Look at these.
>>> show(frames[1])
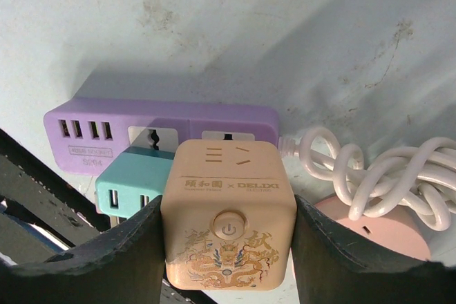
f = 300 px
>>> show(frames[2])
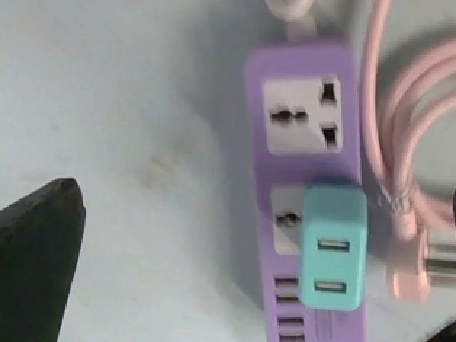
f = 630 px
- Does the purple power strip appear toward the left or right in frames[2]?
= right
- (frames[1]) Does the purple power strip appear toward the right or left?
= left
